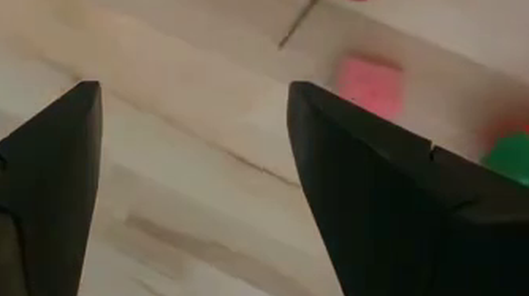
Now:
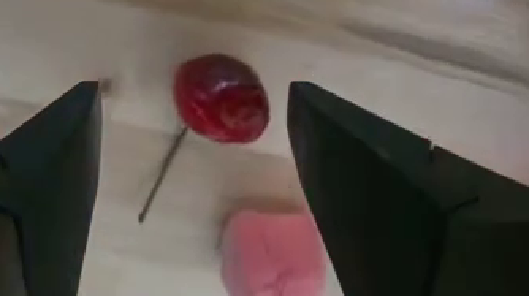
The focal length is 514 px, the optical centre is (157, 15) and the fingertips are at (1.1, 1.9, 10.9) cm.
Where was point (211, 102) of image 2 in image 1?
out of view
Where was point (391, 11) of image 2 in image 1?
out of view
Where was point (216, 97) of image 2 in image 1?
out of view
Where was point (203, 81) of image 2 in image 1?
out of view
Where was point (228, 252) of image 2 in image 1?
[337, 87]
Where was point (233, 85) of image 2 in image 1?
out of view
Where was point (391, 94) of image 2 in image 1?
out of view
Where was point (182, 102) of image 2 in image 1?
out of view
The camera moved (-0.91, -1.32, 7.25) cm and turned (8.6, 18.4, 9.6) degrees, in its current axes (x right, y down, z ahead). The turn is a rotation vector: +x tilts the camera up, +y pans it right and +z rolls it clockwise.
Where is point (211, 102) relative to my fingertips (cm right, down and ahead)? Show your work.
Match in image 1: out of view, so can't triangulate
Depth by eye ≈ 11.6 cm
Right of the camera = (x - centre x) * depth / focal length = (211 - 157) * 11.6 / 514 = 1.2 cm
Down from the camera = (y - centre y) * depth / focal length = (102 - 15) * 11.6 / 514 = 2.0 cm
Offset = (right, down, depth) - fingertips = (1.2, 2.0, 11.6) - (1.1, 1.9, 10.9) = (0.1, 0.1, 0.7) cm
Is that point where the fingertips would close? maybe
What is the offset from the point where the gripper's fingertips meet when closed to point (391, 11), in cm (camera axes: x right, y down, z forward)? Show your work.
Match in image 1: out of view, so can't triangulate
Depth by eye ≈ 12.6 cm
Right of the camera = (x - centre x) * depth / focal length = (391 - 157) * 12.6 / 514 = 5.7 cm
Down from the camera = (y - centre y) * depth / focal length = (11 - 15) * 12.6 / 514 = -0.1 cm
Offset = (right, down, depth) - fingertips = (5.7, -0.1, 12.6) - (1.1, 1.9, 10.9) = (4.6, -2.0, 1.7) cm
Is that point where the fingertips would close? no
